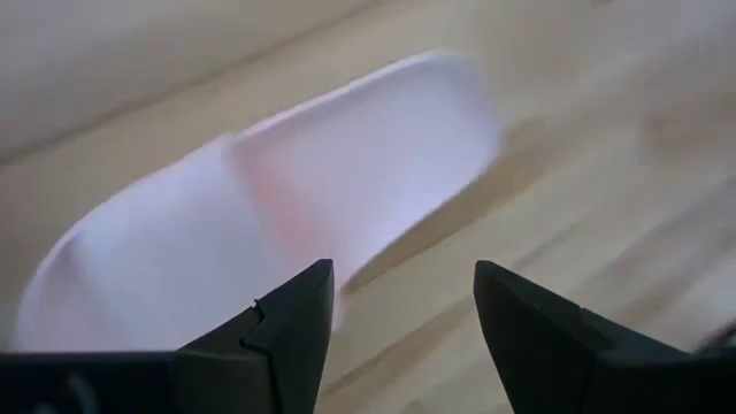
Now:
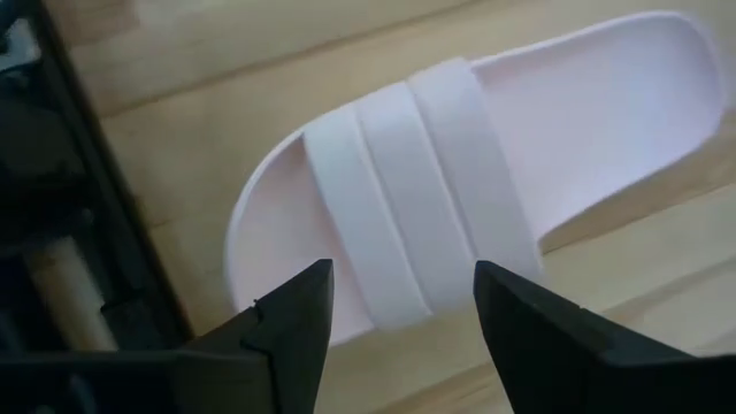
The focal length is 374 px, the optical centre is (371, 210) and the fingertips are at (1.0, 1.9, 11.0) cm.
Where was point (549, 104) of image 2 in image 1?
[337, 158]
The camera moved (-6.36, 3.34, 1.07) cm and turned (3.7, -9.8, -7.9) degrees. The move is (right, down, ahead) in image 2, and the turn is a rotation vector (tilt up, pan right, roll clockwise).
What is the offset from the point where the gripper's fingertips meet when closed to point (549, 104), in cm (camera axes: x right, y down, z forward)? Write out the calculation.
In image 1: (337, 158)
Lens distortion: small
Without the rotation = (337, 158) rotated by (-3.7, 9.8, 7.9) degrees = (407, 183)
Shift in x = 407 - 549 = -142 px
Pixels from centre = 407 - 371 = 36 px
Depth = (focal length * move right - pixels from centre * move ahead) / shift = (374 * (-6.36) - 36 * 1.07) / (-142) = (-2378.64 - 38.52) / (-142) = -2417.16 / (-142) = 17.0 cm
Right of the camera = (x - centre x) * depth / focal length = (549 - 371) * 17.0 / 374 = 8.1 cm
Down from the camera = (y - centre y) * depth / focal length = (104 - 210) * 17.0 / 374 = -4.8 cm
From the fingertips = (right, down, depth) - fingertips = (8.1, -4.8, 17.0) - (1.0, 1.9, 11.0) = (7.1, -6.7, 6.0) cm
If I closed now, would that point be between the fingertips? no
